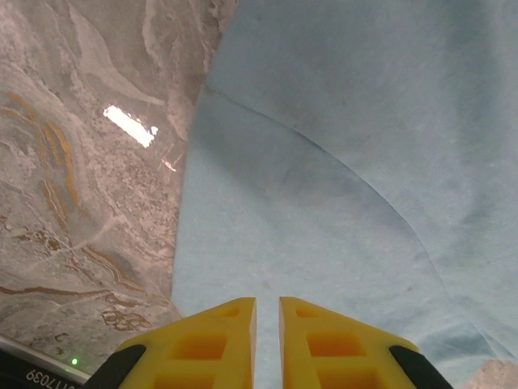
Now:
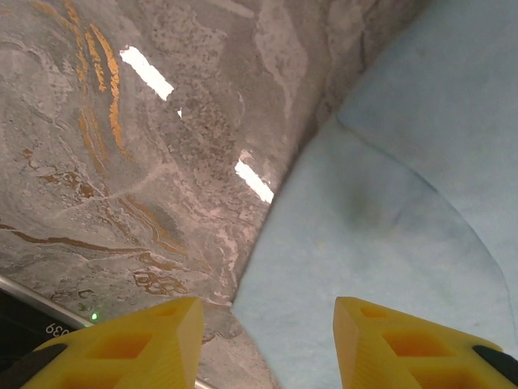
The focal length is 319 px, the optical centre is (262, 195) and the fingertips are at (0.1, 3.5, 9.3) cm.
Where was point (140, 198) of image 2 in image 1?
[99, 246]
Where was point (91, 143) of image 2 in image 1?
[54, 205]
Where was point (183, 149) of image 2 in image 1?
[128, 203]
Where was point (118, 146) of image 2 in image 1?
[76, 206]
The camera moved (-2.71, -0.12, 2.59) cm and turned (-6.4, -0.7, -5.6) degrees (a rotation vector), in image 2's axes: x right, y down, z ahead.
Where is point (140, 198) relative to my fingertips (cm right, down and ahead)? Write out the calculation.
In image 1: (99, 246)
Lens distortion: small
Without the rotation = (99, 246) rotated by (6.4, 0.7, 5.6) degrees = (103, 194)
Disparity in x = 103 - 140 = -37 px
Pixels from centre = 103 - 262 = -159 px
Depth = (focal length · move right - pixels from centre · move ahead) / disparity = (319 · (-2.71) - (-159) · 2.59) / (-37) = (-864.49 - (-411.81)) / (-37) = -452.68 / (-37) = 12.2 cm
Right of the camera = (x - centre x) · depth / focal length = (140 - 262) · 12.2 / 319 = -4.7 cm
Down from the camera = (y - centre y) · depth / focal length = (198 - 195) · 12.2 / 319 = 0.1 cm
Offset = (right, down, depth) - fingertips = (-4.7, 0.1, 12.2) - (0.1, 3.5, 9.3) = (-4.8, -3.4, 2.9) cm
If I closed now, would that point be between the fingertips? no
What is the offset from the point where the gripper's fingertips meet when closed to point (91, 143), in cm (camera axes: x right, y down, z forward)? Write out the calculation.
In image 1: (54, 205)
Lens distortion: small
Without the rotation = (54, 205) rotated by (6.4, 0.7, 5.6) degrees = (60, 149)
Disparity in x = 60 - 91 = -31 px
Pixels from centre = 60 - 262 = -202 px
Depth = (focal length · move right - pixels from centre · move ahead) / disparity = (319 · (-2.71) - (-202) · 2.59) / (-31) = (-864.49 - (-523.18)) / (-31) = -341.31 / (-31) = 11.0 cm
Right of the camera = (x - centre x) · depth / focal length = (91 - 262) · 11.0 / 319 = -5.9 cm
Down from the camera = (y - centre y) · depth / focal length = (143 - 195) · 11.0 / 319 = -1.8 cm
Offset = (right, down, depth) - fingertips = (-5.9, -1.8, 11.0) - (0.1, 3.5, 9.3) = (-6.0, -5.3, 1.7) cm
If I closed now, would that point be between the fingertips? no
